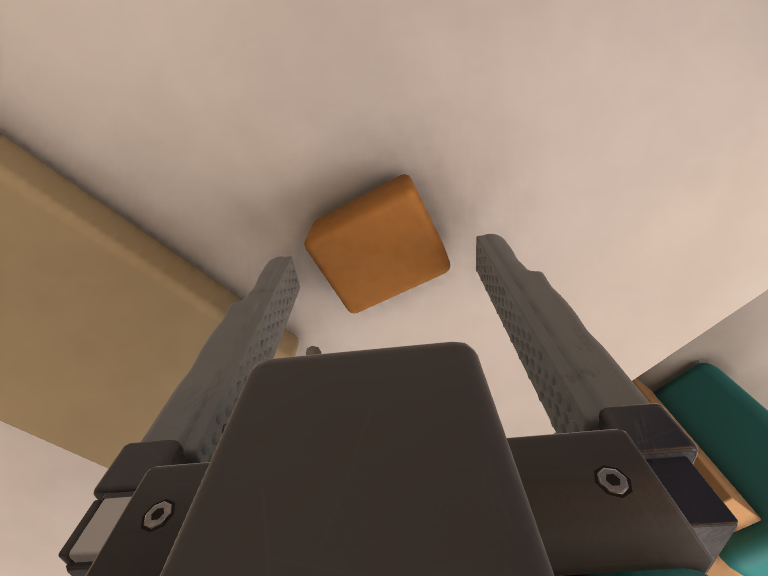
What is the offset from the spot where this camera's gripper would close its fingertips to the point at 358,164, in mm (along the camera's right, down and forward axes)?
(-13, -47, 8)

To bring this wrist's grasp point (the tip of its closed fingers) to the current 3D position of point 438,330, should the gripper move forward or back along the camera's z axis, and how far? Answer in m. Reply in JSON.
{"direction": "forward", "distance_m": 0.056}

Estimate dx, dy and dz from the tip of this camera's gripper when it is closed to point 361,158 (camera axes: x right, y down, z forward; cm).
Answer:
(-1.1, -4.9, 0.7)

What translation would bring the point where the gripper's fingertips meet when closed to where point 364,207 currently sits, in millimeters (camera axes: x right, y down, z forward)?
(-9, -23, -9)

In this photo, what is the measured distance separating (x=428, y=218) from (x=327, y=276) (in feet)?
0.17

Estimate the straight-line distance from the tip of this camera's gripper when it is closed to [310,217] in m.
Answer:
0.05

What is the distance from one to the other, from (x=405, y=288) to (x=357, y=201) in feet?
0.15

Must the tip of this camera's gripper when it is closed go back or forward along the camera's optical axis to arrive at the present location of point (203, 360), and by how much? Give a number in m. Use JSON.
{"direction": "back", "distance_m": 0.062}

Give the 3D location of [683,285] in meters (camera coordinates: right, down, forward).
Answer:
(0.168, -0.001, 0.209)

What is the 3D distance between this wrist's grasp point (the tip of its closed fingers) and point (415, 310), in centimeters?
5.7

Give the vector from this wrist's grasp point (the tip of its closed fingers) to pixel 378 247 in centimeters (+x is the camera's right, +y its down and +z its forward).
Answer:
(-0.3, -0.6, -0.4)

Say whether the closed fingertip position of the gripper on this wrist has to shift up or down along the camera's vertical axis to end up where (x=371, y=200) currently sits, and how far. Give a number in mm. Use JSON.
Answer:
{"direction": "up", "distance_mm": 27}

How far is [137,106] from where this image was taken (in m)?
0.16

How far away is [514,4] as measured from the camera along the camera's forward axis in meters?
0.15

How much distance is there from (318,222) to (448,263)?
6.5 centimetres

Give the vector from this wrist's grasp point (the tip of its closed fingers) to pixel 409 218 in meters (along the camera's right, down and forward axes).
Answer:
(0.010, -0.018, -0.010)

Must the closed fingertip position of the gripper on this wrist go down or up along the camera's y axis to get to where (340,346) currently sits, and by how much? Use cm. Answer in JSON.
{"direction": "down", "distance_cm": 4.7}

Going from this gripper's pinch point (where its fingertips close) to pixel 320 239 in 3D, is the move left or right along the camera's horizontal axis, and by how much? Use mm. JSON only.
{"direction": "left", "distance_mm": 28}

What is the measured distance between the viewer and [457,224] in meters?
0.19

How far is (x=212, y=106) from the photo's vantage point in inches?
6.45
